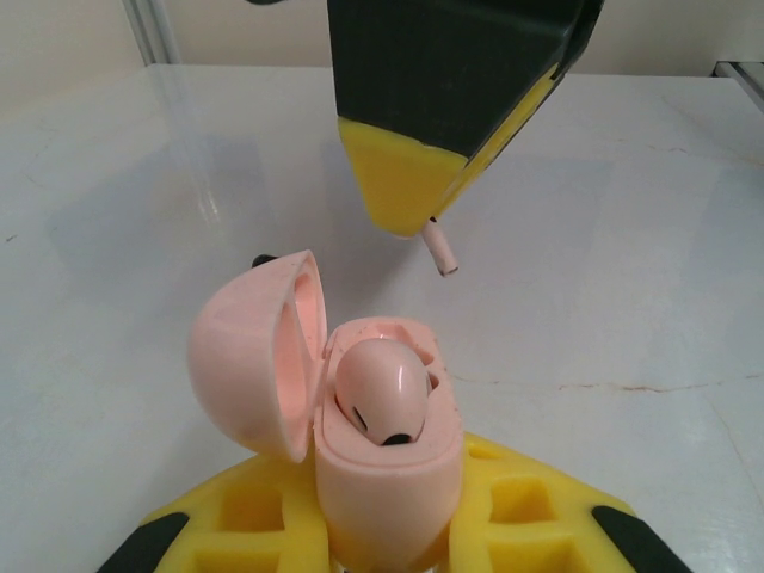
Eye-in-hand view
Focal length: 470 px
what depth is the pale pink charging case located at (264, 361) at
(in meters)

~0.055 meters.

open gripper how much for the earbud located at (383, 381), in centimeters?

~1.3 centimeters.

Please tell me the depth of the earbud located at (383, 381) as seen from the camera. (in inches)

~2.4 inches.

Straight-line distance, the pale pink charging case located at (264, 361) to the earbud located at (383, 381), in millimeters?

~15 millimeters.

